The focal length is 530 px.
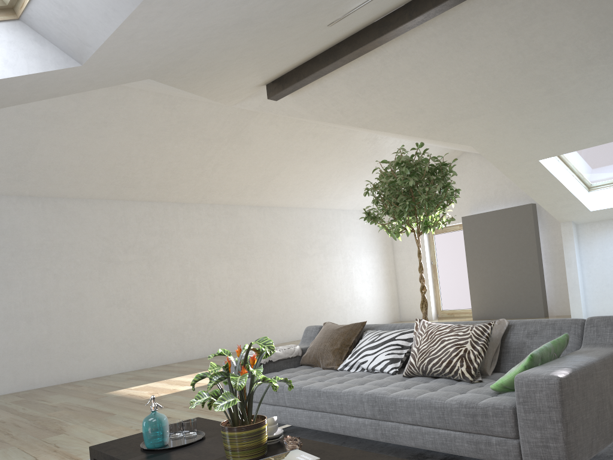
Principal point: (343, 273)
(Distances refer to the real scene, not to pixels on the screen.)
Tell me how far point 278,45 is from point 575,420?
13.2 ft

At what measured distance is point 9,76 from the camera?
2.95 metres

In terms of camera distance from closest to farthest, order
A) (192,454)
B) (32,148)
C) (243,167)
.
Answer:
(192,454) < (32,148) < (243,167)

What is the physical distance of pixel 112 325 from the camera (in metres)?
8.40

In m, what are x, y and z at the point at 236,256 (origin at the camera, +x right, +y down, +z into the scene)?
(-2.03, -0.34, 10.11)

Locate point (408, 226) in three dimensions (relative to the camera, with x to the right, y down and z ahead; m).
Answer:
(0.52, -0.38, 4.20)

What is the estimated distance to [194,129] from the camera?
7677 millimetres

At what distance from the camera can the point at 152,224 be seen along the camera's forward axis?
9001 millimetres

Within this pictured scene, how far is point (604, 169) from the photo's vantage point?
8164mm

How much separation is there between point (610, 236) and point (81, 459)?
8.40 m

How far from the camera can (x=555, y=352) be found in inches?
99.7

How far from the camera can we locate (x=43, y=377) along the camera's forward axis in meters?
7.65

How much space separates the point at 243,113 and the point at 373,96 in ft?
6.86

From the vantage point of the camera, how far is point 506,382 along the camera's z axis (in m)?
2.46

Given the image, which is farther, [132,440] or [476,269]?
[476,269]

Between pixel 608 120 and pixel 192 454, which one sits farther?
pixel 608 120

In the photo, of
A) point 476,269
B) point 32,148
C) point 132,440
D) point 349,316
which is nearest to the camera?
point 132,440

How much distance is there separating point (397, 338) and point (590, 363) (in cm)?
135

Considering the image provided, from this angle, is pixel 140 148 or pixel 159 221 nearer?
pixel 140 148

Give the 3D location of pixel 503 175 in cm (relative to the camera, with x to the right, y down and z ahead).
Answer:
(336, -206, 1112)

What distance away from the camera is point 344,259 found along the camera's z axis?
12.1 m

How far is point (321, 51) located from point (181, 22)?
3050 millimetres

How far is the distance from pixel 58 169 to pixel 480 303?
820 cm
